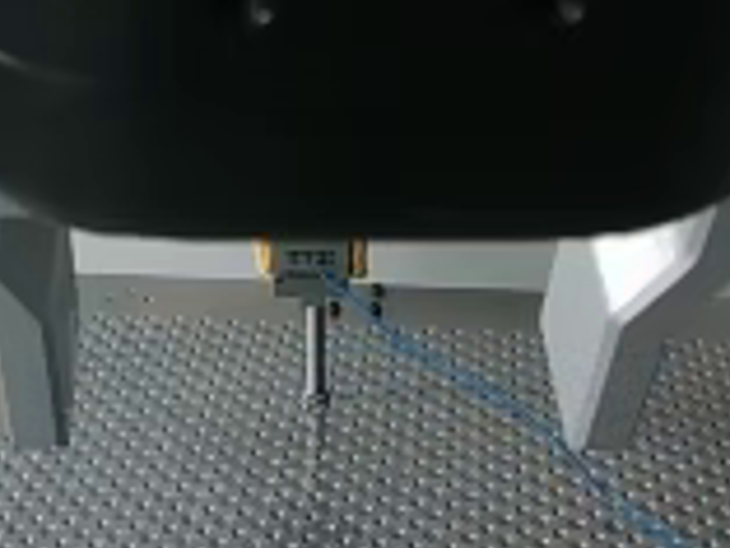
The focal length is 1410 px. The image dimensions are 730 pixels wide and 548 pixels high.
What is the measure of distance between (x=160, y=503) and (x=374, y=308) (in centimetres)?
26.7

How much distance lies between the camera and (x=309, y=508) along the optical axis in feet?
2.686

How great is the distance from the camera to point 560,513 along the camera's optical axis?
0.821m

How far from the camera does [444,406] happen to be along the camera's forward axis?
0.918 meters

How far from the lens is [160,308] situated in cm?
102.5

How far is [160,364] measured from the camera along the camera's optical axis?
95.9 centimetres

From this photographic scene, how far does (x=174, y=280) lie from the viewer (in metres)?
1.065

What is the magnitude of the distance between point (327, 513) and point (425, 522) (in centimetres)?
5.6

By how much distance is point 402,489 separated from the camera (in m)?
0.836

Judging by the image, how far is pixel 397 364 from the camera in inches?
37.93

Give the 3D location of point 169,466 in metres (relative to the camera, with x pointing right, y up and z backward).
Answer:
(-0.119, -0.118, -0.853)

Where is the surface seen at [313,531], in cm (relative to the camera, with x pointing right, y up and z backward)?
(-2.9, -14.7, -80.1)

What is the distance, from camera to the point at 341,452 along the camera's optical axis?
870mm

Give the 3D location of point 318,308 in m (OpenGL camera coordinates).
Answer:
(-0.030, -0.022, -0.903)
